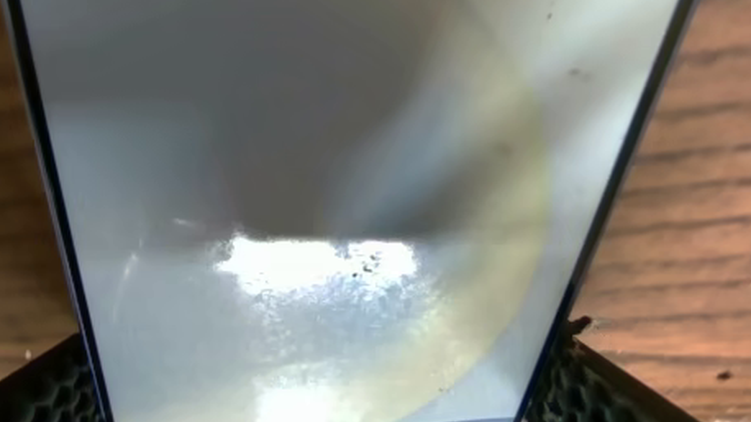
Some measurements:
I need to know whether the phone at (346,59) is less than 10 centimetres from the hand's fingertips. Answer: yep
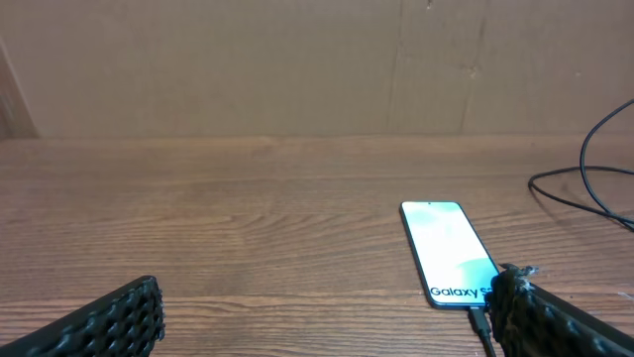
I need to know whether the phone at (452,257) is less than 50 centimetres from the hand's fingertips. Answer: yep
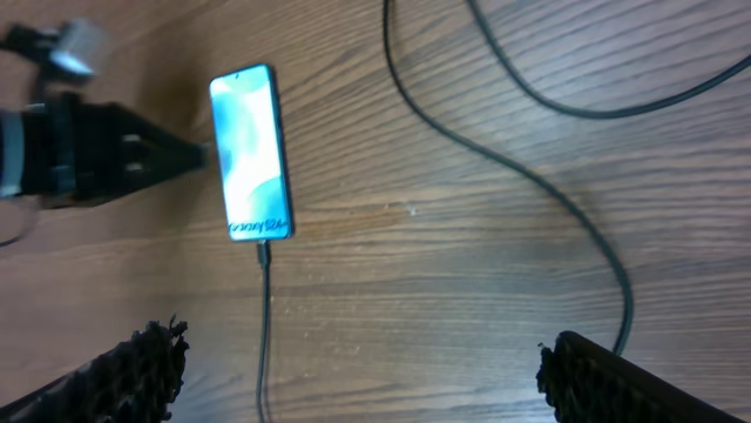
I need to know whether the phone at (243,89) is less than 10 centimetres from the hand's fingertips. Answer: nope
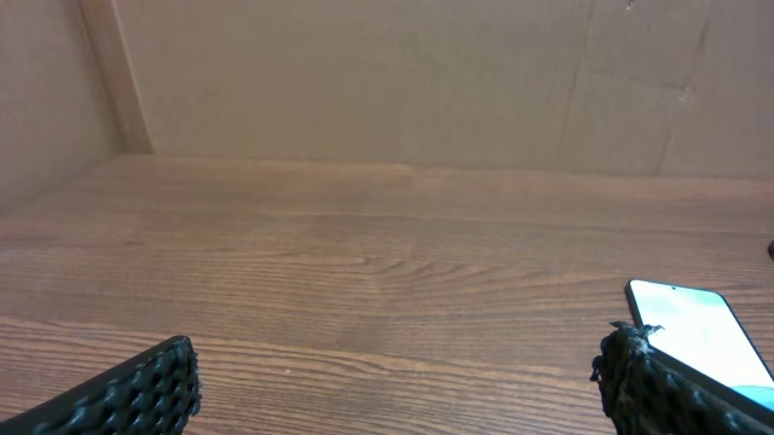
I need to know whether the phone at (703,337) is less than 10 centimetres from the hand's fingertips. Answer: nope
